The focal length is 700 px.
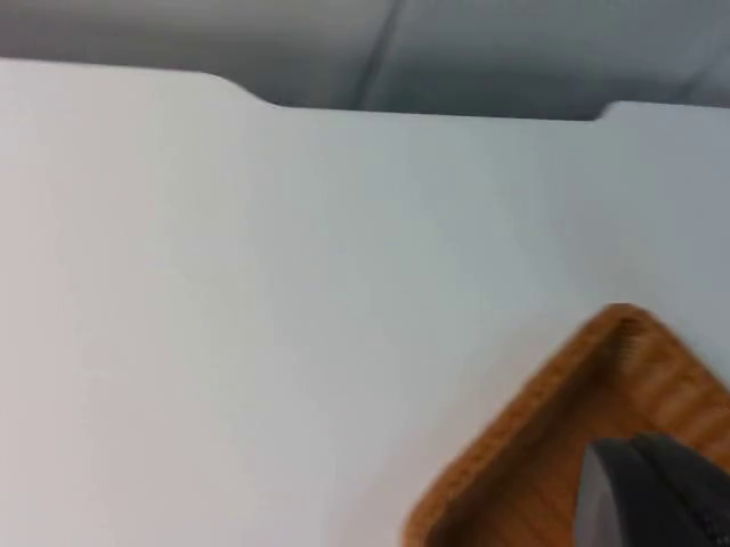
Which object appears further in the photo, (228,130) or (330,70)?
(330,70)

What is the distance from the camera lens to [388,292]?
0.54 metres

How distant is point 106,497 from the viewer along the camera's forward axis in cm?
41.5

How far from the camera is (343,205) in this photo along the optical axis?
1.860 ft

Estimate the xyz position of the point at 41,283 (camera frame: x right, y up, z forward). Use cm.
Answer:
(-21.2, 0.2, 45.7)

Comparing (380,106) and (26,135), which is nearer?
(26,135)

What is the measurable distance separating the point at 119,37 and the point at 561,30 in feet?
1.32

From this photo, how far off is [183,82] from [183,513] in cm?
33.7

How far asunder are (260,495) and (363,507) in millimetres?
68

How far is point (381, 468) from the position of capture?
0.48m

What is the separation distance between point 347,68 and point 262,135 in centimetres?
13.1

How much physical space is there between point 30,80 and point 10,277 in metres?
0.16

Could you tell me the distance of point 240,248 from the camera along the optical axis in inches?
20.33

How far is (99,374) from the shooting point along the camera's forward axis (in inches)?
17.45

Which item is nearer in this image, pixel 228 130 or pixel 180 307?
pixel 180 307

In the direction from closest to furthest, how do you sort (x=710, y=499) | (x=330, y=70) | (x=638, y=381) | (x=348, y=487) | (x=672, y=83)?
(x=710, y=499) → (x=348, y=487) → (x=638, y=381) → (x=330, y=70) → (x=672, y=83)

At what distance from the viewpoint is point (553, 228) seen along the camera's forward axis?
63.5cm

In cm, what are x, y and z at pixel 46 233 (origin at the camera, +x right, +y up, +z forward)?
(-21.6, 3.6, 47.2)

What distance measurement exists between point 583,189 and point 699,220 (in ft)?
0.43

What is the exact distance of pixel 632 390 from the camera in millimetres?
541

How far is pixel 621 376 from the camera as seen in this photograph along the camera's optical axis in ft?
1.78

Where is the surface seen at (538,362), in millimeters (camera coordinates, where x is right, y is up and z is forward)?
(134, -61, 556)

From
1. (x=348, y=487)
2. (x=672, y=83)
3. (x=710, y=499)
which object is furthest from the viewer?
(x=672, y=83)
